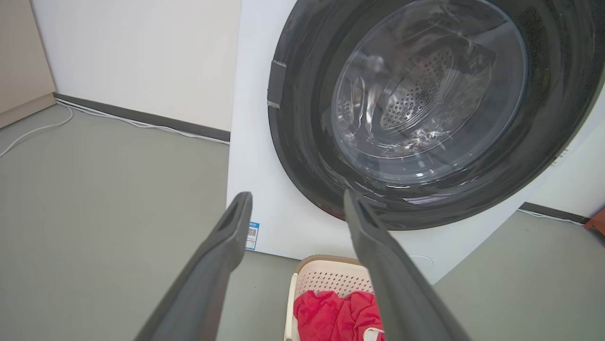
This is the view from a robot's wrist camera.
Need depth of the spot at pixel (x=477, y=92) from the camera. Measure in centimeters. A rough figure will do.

40

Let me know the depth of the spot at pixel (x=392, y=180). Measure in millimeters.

475

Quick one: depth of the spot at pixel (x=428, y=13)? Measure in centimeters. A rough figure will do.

32

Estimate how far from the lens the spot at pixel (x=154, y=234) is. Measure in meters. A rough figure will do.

0.58

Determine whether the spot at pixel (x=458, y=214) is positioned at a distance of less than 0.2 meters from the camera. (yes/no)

no

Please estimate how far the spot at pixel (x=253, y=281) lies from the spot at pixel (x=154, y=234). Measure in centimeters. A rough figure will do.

28

